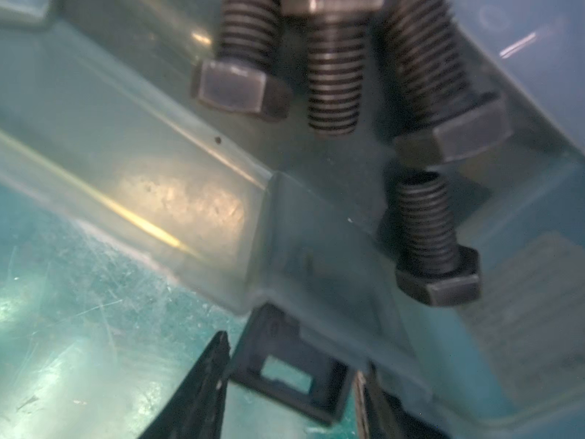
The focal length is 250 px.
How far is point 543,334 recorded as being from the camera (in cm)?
6.4

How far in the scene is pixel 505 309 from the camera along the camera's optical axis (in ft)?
0.240

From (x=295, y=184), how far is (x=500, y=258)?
6.7 centimetres

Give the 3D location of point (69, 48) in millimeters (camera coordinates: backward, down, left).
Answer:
(-64, -45, 63)

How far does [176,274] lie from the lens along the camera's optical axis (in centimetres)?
9.9

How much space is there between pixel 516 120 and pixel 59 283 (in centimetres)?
17.7

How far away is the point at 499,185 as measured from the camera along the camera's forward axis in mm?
82

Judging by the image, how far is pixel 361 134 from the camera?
2.99 inches

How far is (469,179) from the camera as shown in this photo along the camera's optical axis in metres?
0.082

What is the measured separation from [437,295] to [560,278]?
0.092 ft

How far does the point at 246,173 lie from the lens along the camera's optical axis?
8.1 centimetres

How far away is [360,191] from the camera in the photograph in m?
0.084

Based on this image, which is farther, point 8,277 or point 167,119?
point 8,277

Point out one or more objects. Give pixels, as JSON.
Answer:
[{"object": "black latch", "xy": [261, 342]}, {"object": "box wall", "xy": [174, 197]}]

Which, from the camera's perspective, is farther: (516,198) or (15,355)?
(15,355)

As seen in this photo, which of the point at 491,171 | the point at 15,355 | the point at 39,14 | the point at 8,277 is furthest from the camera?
the point at 15,355

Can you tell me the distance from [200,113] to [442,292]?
0.086 meters

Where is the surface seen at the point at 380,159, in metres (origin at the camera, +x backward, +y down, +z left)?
(-0.079, -0.018, -0.027)
